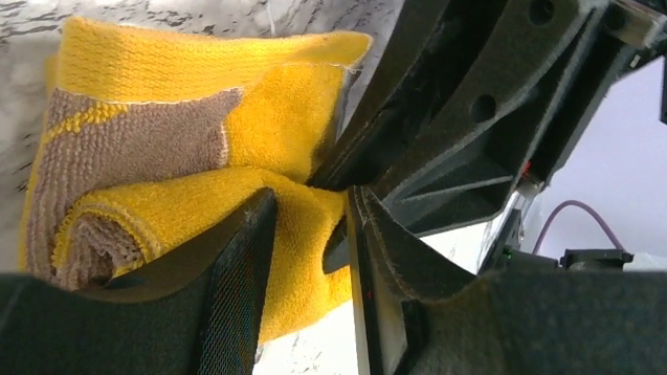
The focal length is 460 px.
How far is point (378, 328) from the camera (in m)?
0.07
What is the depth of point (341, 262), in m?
0.17
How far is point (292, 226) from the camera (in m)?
0.15
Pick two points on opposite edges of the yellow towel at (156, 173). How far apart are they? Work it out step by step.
Real size: about 8.3 cm
Edges: (33, 164), (307, 186)
Size in the image = sqrt((307 - 33)^2 + (186 - 164)^2) = 275 px
